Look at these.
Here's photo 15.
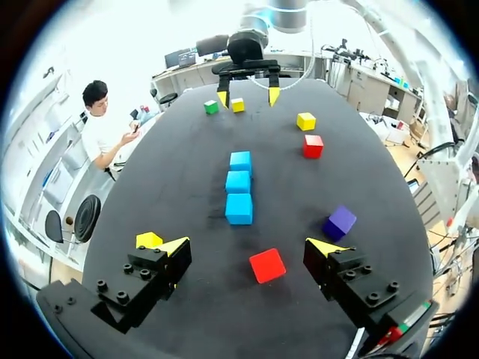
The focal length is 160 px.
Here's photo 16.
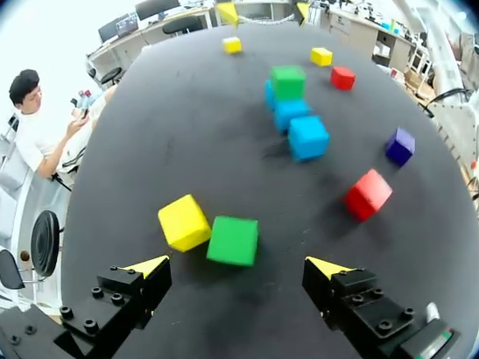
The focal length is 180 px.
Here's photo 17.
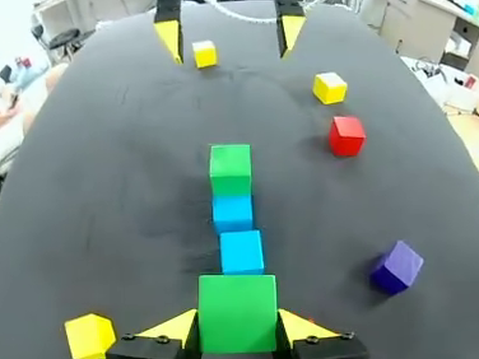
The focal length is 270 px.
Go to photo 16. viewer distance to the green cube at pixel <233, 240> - 12.0 cm
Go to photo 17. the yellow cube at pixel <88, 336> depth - 15.2 cm
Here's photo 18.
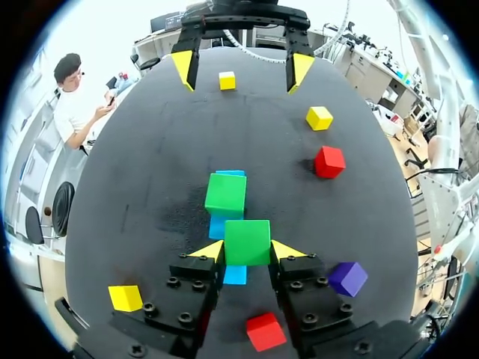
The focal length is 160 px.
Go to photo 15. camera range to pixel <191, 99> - 54.1 cm
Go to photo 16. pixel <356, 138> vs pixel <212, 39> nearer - pixel <356, 138>
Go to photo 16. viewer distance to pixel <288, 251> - 13.9 cm
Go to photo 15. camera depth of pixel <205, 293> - 15.1 cm
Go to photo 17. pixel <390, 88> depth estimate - 36.6 cm
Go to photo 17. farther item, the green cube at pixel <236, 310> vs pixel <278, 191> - pixel <278, 191>
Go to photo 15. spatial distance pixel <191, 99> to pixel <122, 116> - 104.1 cm
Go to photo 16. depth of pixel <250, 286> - 12.8 cm
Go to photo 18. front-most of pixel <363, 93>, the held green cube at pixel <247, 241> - the held green cube at pixel <247, 241>
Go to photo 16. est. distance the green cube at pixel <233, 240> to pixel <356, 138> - 19.0 cm
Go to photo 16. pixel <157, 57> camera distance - 41.9 cm
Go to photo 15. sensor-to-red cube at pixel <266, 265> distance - 14.3 cm
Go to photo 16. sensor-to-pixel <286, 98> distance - 18.5 cm
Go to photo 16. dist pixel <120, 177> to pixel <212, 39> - 48.9 cm
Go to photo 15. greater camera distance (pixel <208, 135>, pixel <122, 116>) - pixel <122, 116>
